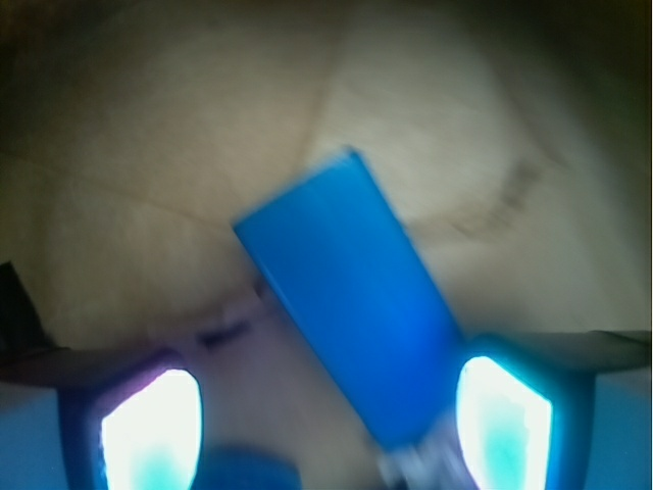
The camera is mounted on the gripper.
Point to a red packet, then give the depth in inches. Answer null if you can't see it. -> null
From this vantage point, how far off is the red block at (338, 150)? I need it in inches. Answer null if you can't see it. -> null
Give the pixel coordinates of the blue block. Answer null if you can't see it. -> (352, 296)
